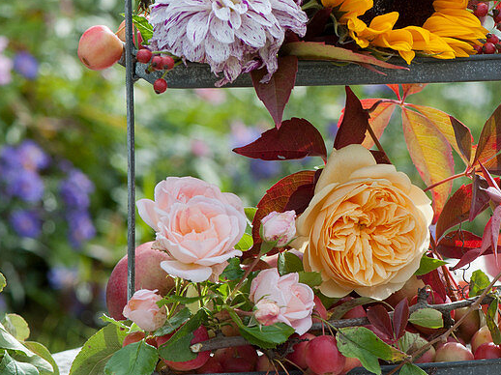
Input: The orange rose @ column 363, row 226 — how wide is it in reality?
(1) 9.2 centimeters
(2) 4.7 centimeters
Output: 1
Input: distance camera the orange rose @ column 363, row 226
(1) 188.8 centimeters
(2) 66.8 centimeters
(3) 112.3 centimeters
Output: 3
